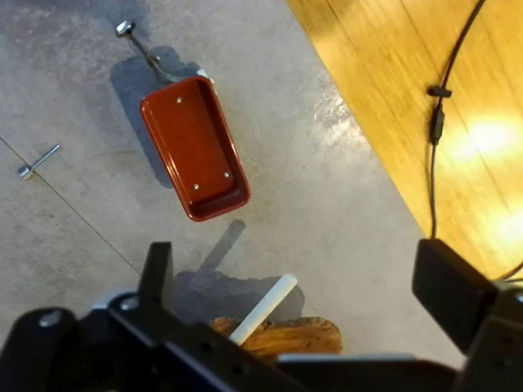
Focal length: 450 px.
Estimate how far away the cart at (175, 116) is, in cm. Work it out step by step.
Actual span ≈ 5.4 cm
Edges: (146, 127), (219, 101)
Apparent span = √((219 - 146)² + (127 - 101)²) = 77 px
Distance = focal length · actual span / apparent span = 450 · 5.4 / 77 = 31.6 cm
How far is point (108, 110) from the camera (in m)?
0.33
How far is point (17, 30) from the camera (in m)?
0.30
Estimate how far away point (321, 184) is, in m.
0.37
